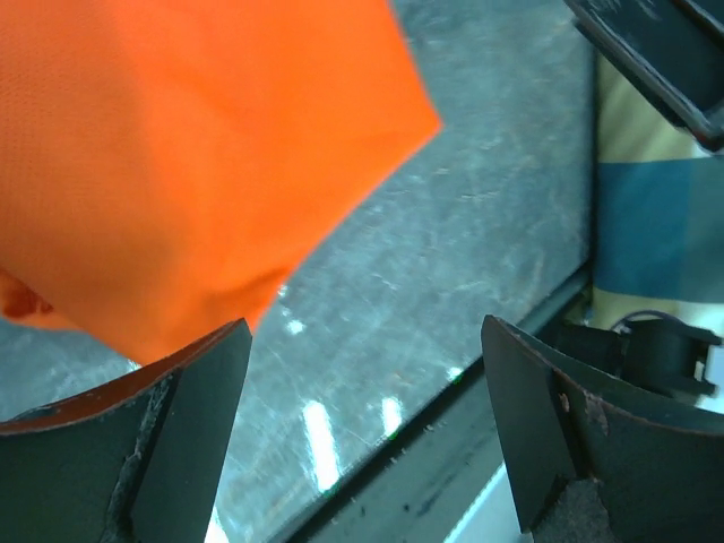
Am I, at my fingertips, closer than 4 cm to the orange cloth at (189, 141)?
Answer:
No.
